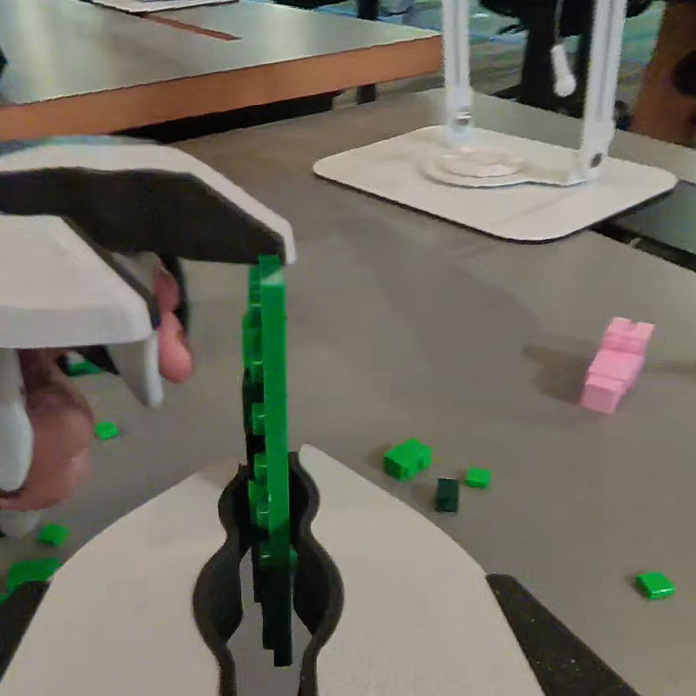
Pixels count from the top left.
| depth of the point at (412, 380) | 13.0 inches |
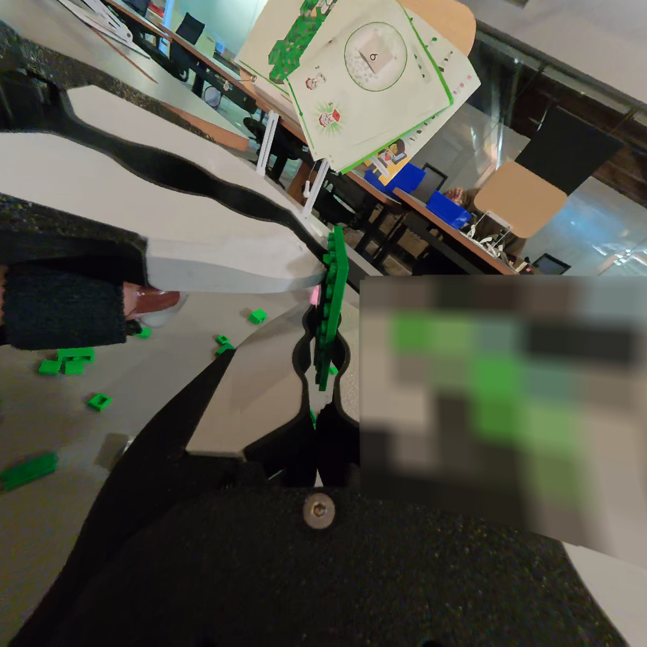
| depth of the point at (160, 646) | 1.4 inches |
